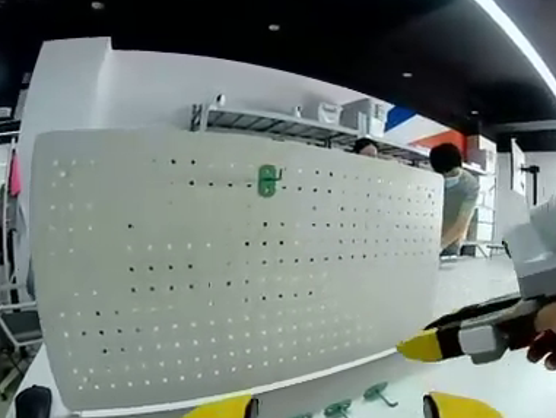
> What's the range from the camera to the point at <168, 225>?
0.366 m
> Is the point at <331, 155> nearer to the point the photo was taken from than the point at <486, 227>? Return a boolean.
True
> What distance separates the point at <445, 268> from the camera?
1.469 m
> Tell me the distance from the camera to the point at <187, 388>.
0.369 m
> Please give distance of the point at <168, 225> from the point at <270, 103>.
2.967 m
